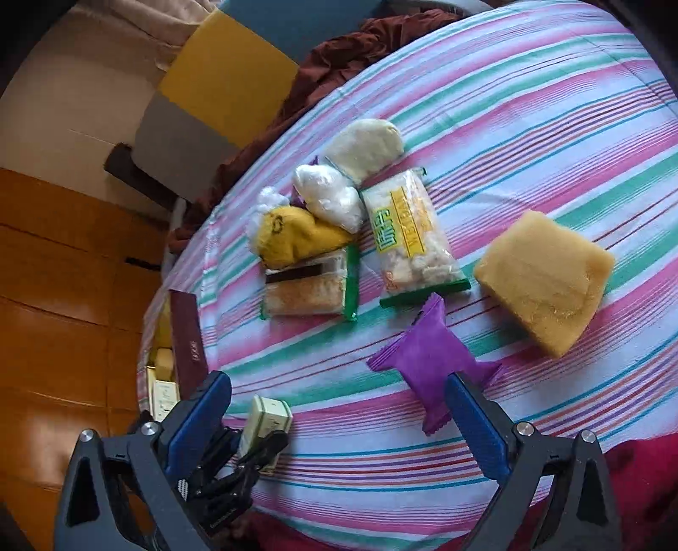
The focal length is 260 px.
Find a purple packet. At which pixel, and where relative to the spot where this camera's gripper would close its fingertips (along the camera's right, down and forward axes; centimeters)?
(428,360), offset (4.6, -0.3, -0.3)

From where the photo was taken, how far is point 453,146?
17.7 centimetres

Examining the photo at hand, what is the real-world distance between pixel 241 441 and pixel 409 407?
164 millimetres

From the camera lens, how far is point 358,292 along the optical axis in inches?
8.13

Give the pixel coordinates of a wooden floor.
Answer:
(64, 318)

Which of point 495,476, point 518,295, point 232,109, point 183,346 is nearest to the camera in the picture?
point 495,476

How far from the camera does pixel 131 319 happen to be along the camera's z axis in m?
0.999

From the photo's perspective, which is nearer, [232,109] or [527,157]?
[527,157]

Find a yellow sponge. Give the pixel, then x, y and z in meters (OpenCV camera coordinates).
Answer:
(543, 284), at (0.097, -0.006, 0.095)

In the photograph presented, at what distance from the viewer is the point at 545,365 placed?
10.9 centimetres

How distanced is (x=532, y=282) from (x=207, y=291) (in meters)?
0.437

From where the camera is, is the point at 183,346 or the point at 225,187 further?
the point at 225,187

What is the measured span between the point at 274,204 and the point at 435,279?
199mm

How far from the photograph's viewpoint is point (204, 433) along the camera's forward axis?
79 mm

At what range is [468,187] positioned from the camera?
0.164 m

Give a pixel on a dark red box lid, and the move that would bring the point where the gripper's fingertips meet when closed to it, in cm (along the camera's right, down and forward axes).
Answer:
(189, 343), offset (-22.9, 3.7, 22.0)

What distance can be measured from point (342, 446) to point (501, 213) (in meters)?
0.207

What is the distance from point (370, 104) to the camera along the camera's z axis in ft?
0.828

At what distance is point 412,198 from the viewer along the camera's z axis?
6.71 inches

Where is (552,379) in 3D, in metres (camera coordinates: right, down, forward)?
(0.121, 0.047, 0.104)

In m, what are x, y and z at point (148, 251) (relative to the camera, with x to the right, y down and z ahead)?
(-1.092, -0.259, 1.203)
